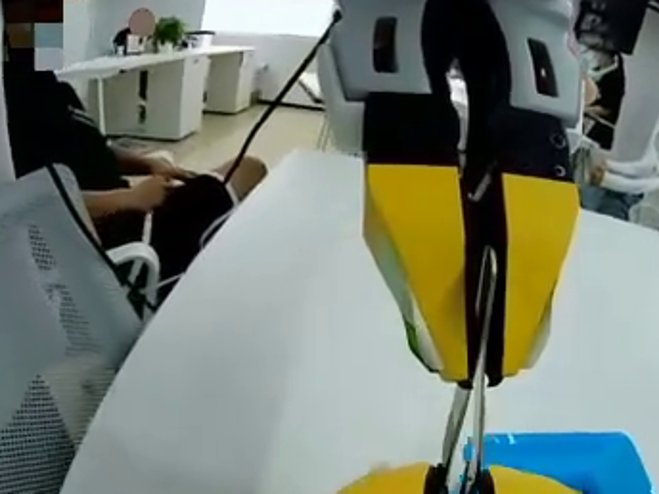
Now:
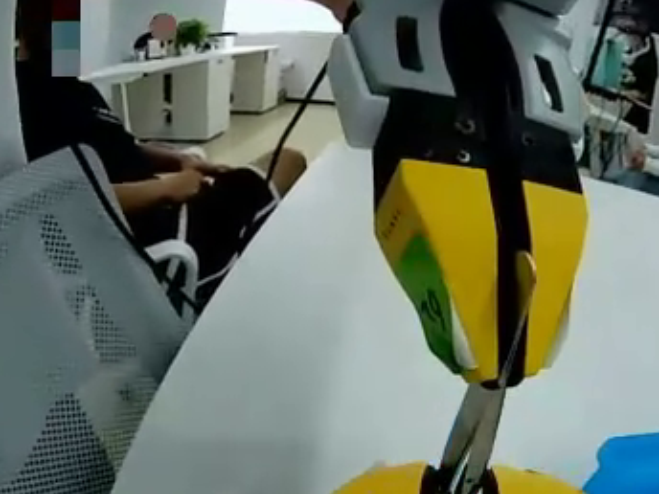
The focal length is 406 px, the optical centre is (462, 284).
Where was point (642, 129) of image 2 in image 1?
[605, 145]
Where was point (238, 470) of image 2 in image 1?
[176, 443]
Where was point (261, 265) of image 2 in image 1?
[209, 272]
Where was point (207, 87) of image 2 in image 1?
[182, 86]
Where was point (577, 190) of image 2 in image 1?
moved
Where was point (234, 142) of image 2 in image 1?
[204, 143]
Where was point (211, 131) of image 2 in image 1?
[183, 130]
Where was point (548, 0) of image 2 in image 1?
moved
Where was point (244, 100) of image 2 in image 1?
[217, 100]
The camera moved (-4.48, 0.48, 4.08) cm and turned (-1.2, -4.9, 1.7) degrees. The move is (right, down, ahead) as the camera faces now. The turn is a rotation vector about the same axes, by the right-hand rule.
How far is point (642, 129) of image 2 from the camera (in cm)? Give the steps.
In image 1: (605, 145)
Lens distortion: too large to triangulate
Estimated depth: about 234.6 cm
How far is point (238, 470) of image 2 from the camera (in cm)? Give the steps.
In image 1: (176, 443)
Lens distortion: too large to triangulate
Estimated depth: about 17.7 cm
